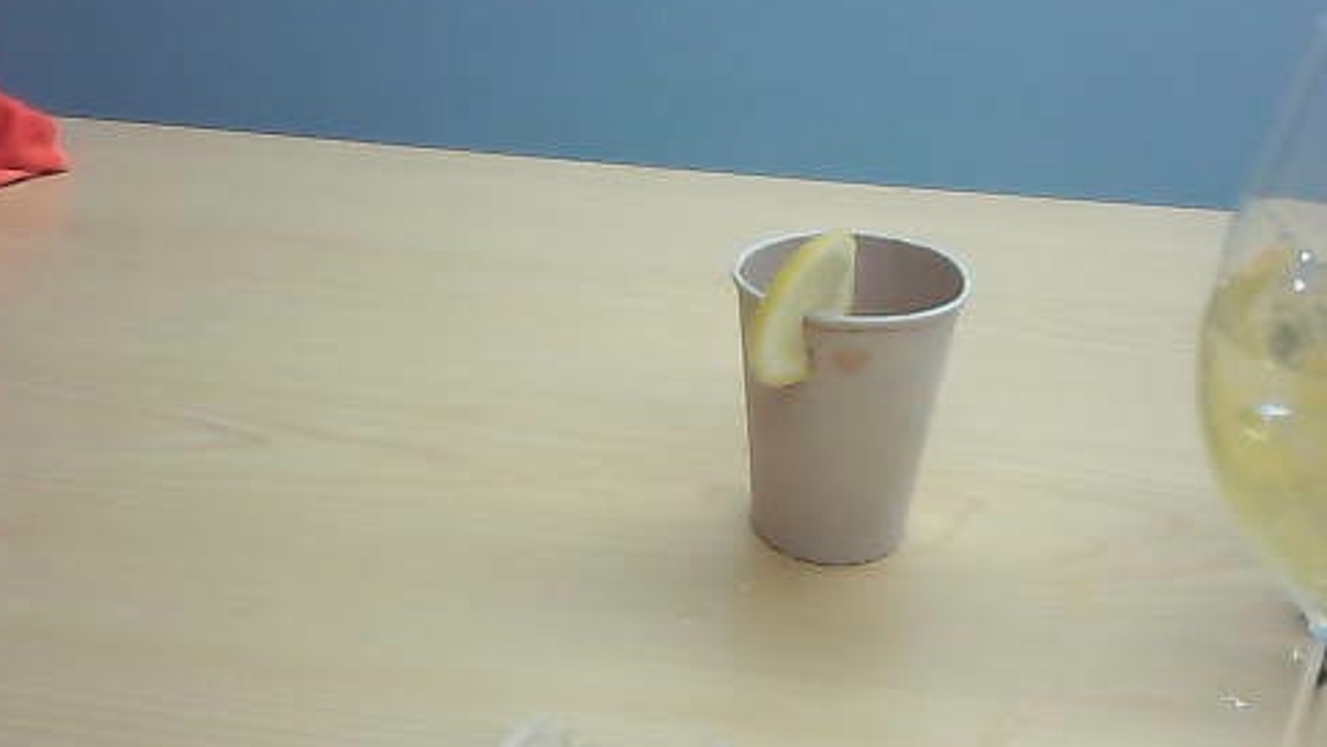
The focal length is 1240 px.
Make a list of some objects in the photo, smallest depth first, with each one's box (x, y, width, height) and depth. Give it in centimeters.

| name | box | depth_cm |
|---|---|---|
| lemon slice | [747, 231, 110, 156] | 35.2 |
| paper cup | [734, 233, 236, 333] | 38.4 |

